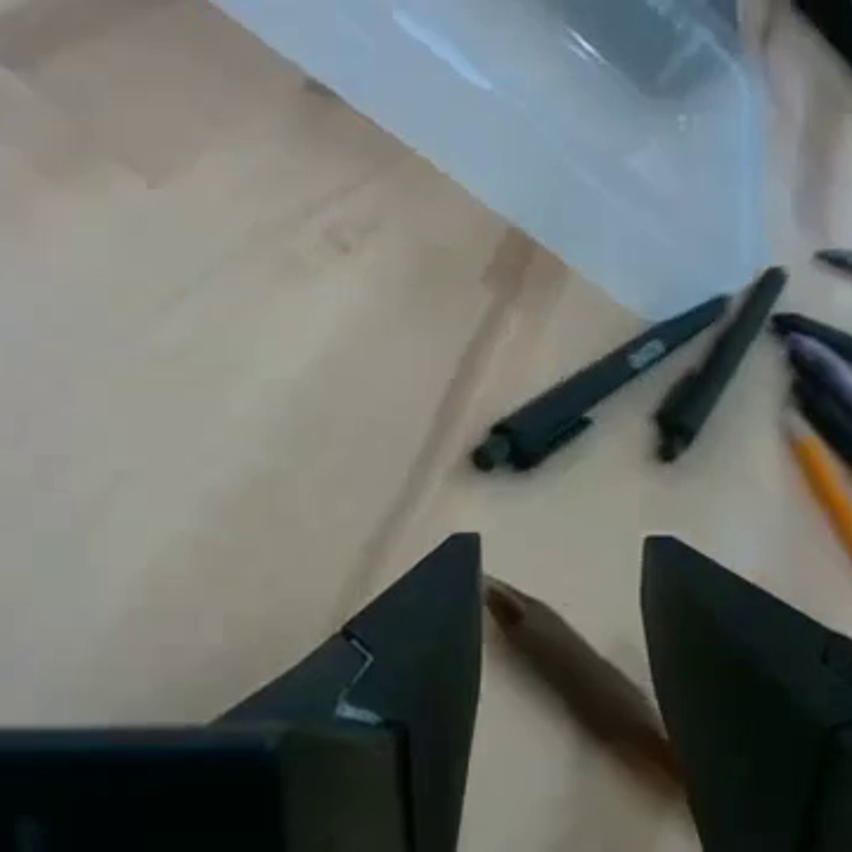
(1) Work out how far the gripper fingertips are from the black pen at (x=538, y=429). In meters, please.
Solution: about 0.068 m
